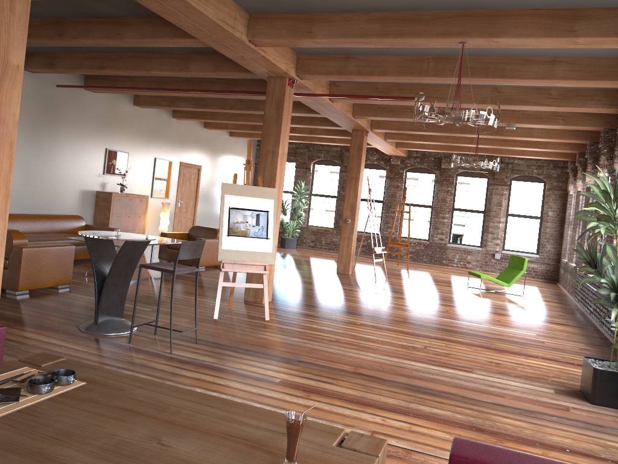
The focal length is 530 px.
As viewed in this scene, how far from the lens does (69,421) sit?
1.94 m

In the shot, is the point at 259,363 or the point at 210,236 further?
the point at 210,236

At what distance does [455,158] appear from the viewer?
9118 millimetres

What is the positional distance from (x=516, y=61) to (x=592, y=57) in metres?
0.80

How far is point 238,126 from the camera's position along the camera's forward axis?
46.0 ft

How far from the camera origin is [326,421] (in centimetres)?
356

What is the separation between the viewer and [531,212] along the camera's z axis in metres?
14.9

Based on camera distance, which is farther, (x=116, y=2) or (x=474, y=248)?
(x=474, y=248)

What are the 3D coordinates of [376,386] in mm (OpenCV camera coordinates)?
(549, 1464, 4361)

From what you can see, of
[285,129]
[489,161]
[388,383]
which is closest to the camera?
[388,383]

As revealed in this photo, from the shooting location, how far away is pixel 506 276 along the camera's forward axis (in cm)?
1121

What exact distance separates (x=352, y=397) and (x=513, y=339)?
137 inches

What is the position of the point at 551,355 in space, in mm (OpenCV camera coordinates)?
(2772, 1690, 6100)

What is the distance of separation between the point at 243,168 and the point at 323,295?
899cm

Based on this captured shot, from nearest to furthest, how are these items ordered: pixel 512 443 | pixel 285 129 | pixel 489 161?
1. pixel 512 443
2. pixel 285 129
3. pixel 489 161

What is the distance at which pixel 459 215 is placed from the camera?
50.8ft

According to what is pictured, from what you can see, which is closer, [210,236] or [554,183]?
[210,236]

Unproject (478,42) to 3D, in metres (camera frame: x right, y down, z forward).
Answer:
(1.61, -1.57, 5.10)

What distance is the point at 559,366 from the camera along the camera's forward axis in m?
5.65

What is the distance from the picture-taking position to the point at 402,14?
5224 millimetres

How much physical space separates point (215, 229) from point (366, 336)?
17.1 ft

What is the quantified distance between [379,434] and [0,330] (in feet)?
7.62

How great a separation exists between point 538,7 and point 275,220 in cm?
362
